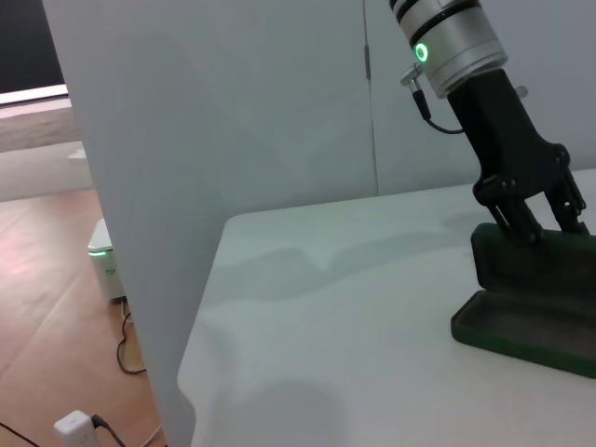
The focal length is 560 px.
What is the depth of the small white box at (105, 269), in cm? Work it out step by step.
Real size ≈ 30.2 cm
Endpoints: (95, 229), (113, 298)
Apparent size = sqrt((113 - 95)^2 + (298 - 229)^2) = 71 px
Depth = focal length * real size / apparent size = 560 * 30.2 / 71 = 238.2 cm
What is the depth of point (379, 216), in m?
0.744
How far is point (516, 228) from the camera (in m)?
0.447
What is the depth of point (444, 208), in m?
0.748
